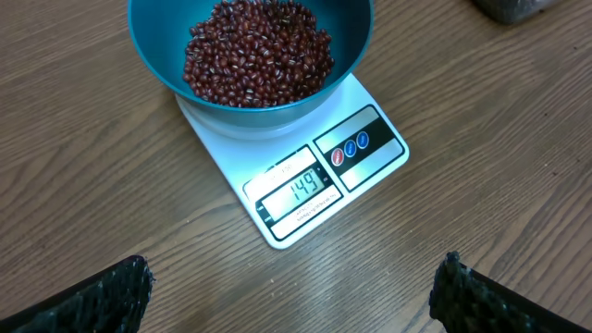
<question>Is the display located at (301, 189) small enough across to fit a 3.5 cm opening?</question>
<answer>Yes</answer>
<question>How long does the display located at (301, 189) measure from end to end? Tell me briefly.</question>
<answer>The estimated length of the display located at (301, 189) is 5.1 cm.</answer>
<question>Give me the range from the camera to the blue bowl located at (161, 18). Tell me briefly.</question>
<answer>From the viewpoint of this photo, the blue bowl located at (161, 18) is 22.6 cm away.</answer>
<question>Could you estimate how far the scale located at (299, 166) is from the camera? Tell me briefly.</question>
<answer>The scale located at (299, 166) is at a depth of 25.7 cm.</answer>
